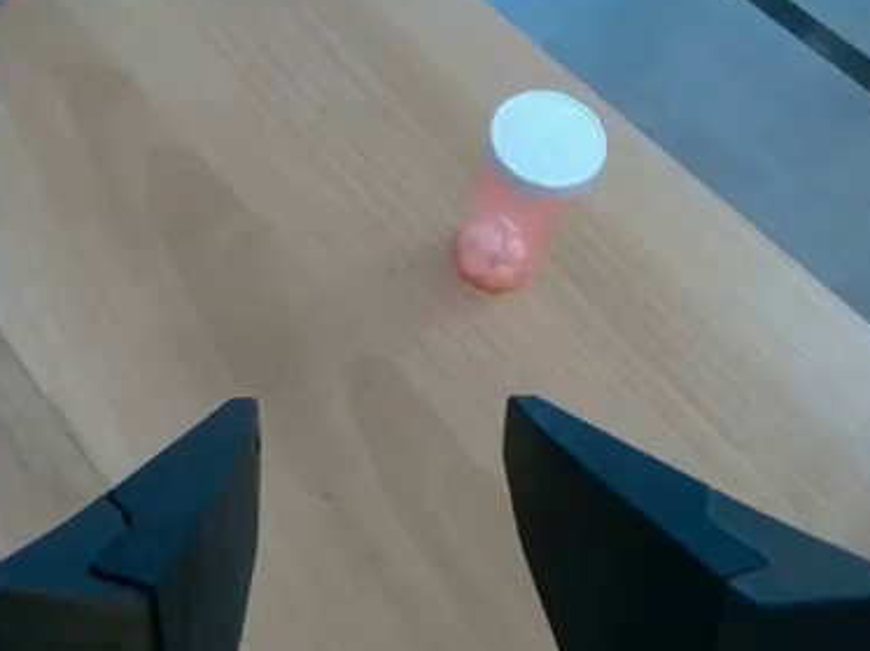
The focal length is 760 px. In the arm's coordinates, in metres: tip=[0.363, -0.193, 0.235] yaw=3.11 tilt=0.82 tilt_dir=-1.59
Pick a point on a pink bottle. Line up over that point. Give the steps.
Pink bottle: pixel (549, 143)
Spot straight below the gripper: (370, 536)
Gap right in the image ≈ 0.040 m
Gap up in the image ≈ 0.075 m
Image right, in the arm's axes = (cos(yaw), sin(yaw)) = (cos(3.11), sin(3.11)) = (-1.000, 0.032)
Image up, in the arm's axes = (-sin(yaw), cos(yaw)) = (-0.032, -1.000)
Move = gap right * image right + gap up * image up = 0.040 * (-1.000, 0.032) + 0.075 * (-0.032, -1.000) = (-0.042, -0.074) m
Goal = tip + move = (0.363, -0.193) + (-0.042, -0.074) = (0.321, -0.267) m
Distance to move = sqrt((-0.042)^2 + (-0.074)^2) = 0.085 m
Already lined up (within 0.02 m)? 0.085 >= 0.02, so no
